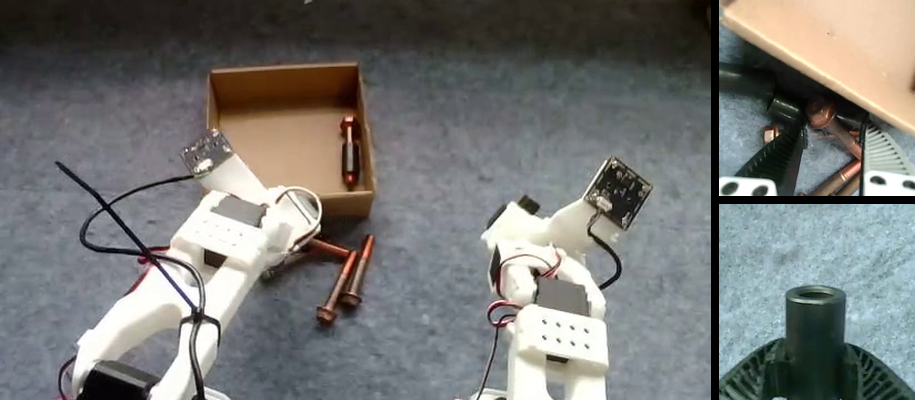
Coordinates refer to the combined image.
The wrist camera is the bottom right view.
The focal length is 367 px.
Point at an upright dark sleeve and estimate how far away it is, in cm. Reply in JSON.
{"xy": [815, 339], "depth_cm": 10.4}
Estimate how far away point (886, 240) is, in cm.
19.0
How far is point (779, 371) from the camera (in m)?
0.109
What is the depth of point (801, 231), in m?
0.206
